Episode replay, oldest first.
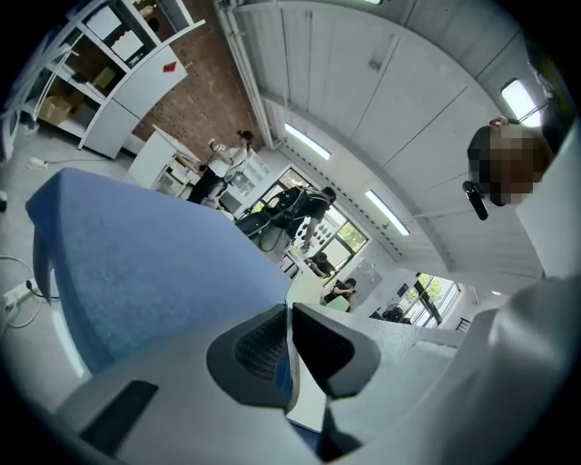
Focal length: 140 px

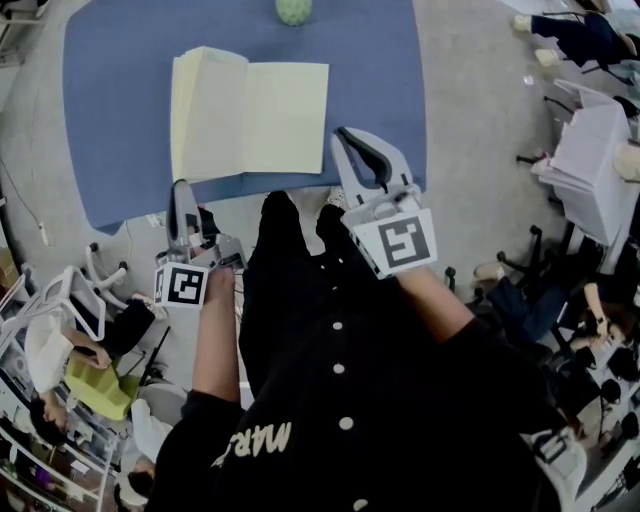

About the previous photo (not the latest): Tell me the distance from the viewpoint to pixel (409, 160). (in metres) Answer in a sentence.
Along the camera's viewing axis, pixel (409, 160) is 1.50 meters out.

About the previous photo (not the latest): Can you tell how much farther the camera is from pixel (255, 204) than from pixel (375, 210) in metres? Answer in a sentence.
The depth gap between pixel (375, 210) and the farther pixel (255, 204) is 1.28 meters.

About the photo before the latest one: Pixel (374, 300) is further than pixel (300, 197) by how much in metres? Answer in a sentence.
Measured from the camera, pixel (374, 300) sits behind pixel (300, 197) by 2.52 meters.

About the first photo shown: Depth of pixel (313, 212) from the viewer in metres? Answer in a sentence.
The z-distance from the camera to pixel (313, 212) is 1.29 meters.

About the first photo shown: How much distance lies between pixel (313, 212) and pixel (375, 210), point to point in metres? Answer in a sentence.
Taking depth into account, pixel (313, 212) and pixel (375, 210) are 2.85 meters apart.

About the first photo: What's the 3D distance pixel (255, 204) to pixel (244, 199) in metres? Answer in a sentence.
From pixel (255, 204) to pixel (244, 199) it is 0.50 meters.

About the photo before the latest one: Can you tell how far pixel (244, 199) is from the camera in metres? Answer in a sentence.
The camera is separated from pixel (244, 199) by 4.12 meters.

